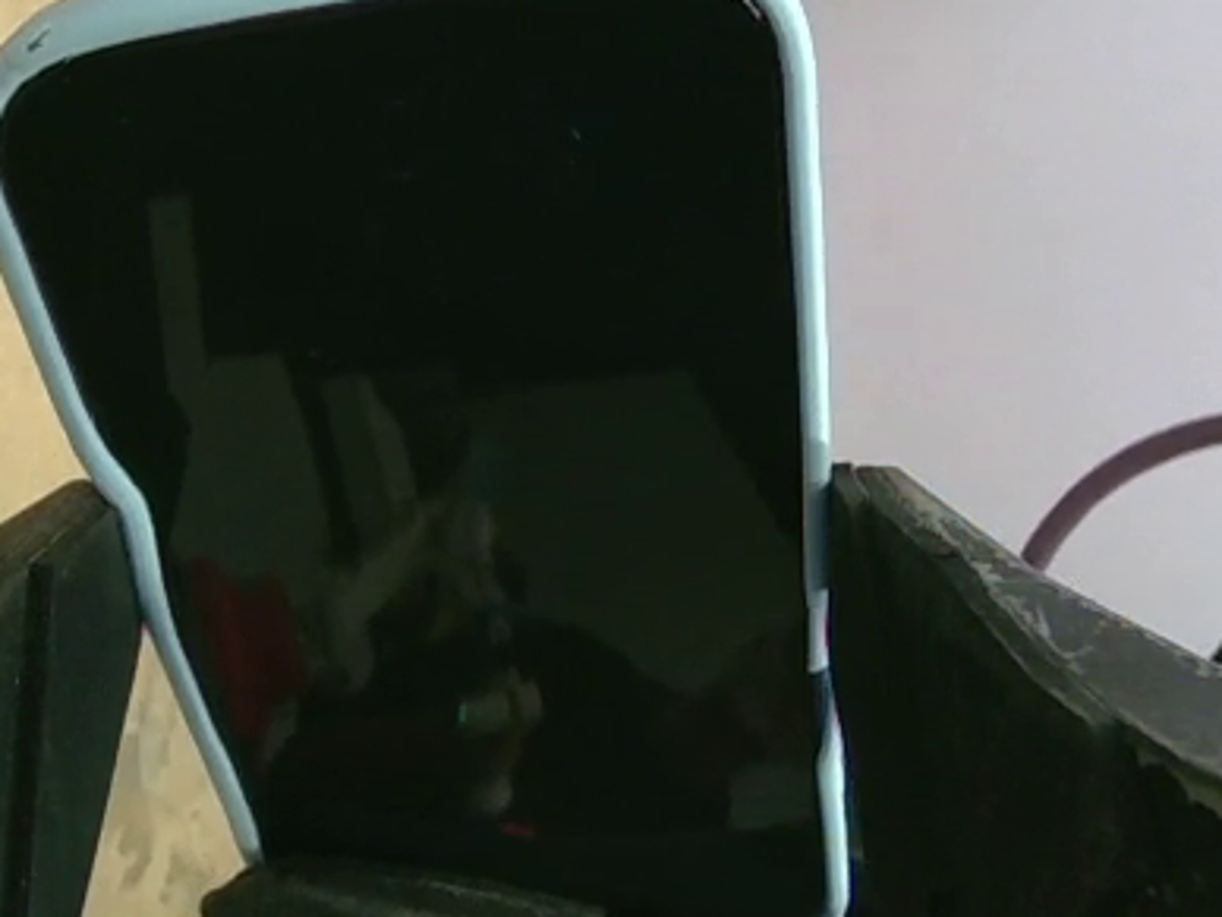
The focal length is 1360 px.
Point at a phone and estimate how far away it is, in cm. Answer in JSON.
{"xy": [398, 178], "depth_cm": 11.5}
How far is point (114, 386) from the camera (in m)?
0.126
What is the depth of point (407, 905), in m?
0.162
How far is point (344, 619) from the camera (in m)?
0.142
